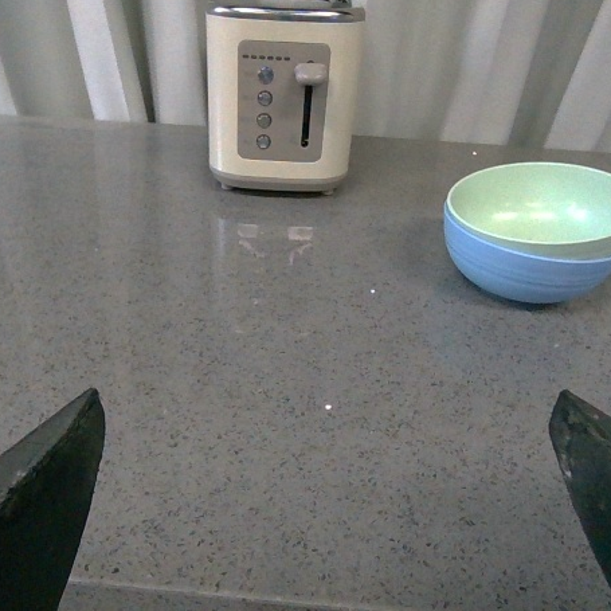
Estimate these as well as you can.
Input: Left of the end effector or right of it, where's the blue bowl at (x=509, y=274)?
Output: right
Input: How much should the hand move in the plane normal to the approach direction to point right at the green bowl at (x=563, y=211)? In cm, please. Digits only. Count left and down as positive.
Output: -23.4, 9.1
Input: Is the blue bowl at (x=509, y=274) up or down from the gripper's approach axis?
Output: down
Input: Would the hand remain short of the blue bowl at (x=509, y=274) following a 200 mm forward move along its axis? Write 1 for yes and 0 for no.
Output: 1
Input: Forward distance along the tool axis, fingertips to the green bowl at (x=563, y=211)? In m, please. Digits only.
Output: 0.341
